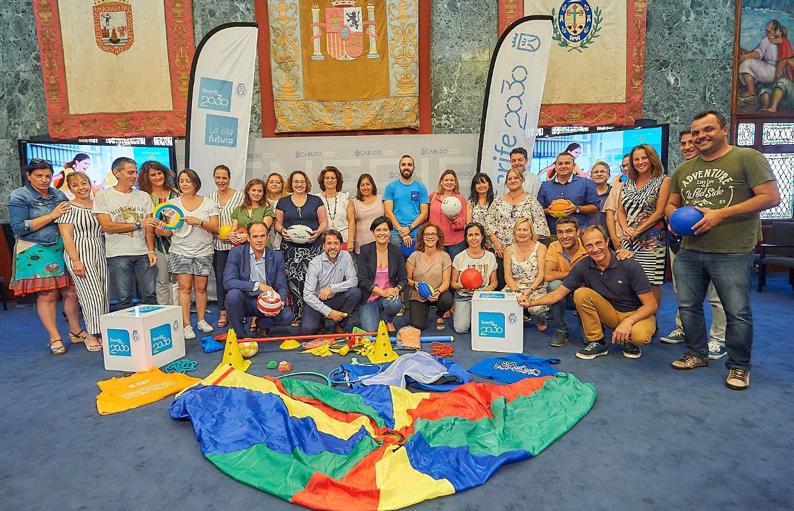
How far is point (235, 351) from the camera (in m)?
3.389
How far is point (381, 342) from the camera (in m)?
3.494
